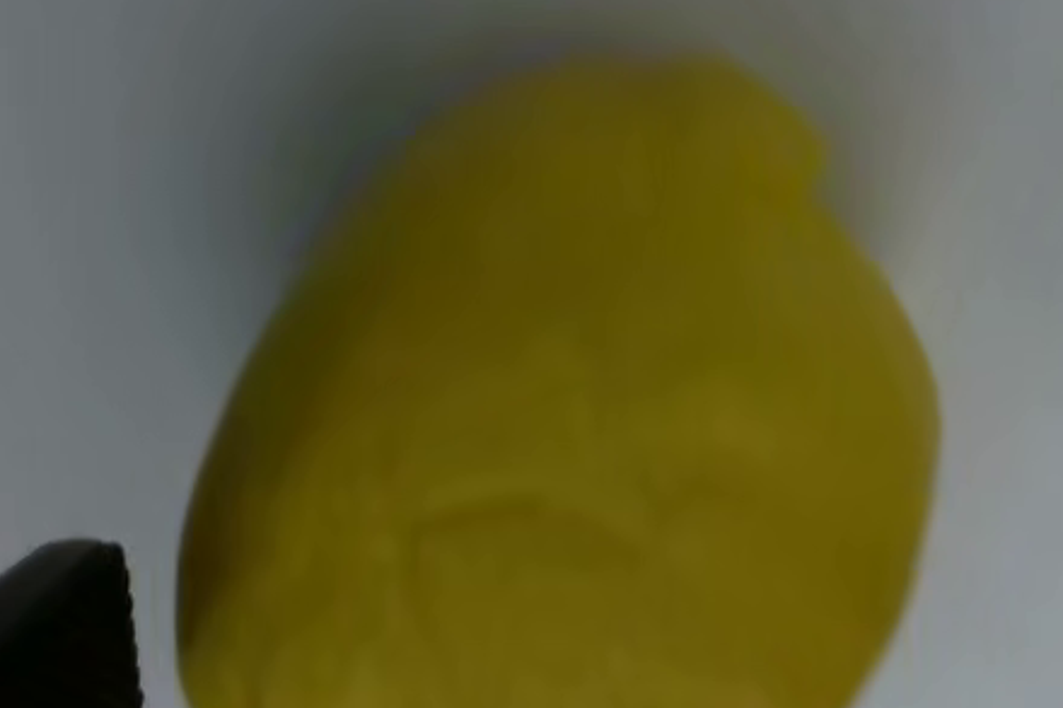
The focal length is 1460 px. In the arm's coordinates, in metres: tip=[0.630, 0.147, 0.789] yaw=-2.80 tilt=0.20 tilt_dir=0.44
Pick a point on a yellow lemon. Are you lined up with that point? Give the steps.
Yellow lemon: pixel (561, 443)
Where the gripper would land: (613, 588)
Offset right in the image ~ -0.004 m
Offset up in the image ~ 0.012 m
Image right, in the arm's axes = (cos(yaw), sin(yaw)) = (cos(-2.80), sin(-2.80)) = (-0.942, -0.335)
Image up, in the arm's axes = (-sin(yaw), cos(yaw)) = (0.335, -0.942)
Move = offset right * image right + offset up * image up = -0.004 * (-0.942, -0.335) + 0.012 * (0.335, -0.942) = (0.008, -0.010) m
Goal = tip + move = (0.630, 0.147) + (0.008, -0.010) = (0.638, 0.137) m
Distance to move = sqrt(0.008**2 + (-0.010)**2) = 0.013 m
Lined up (within 0.02 m)? 0.013 < 0.02, so yes
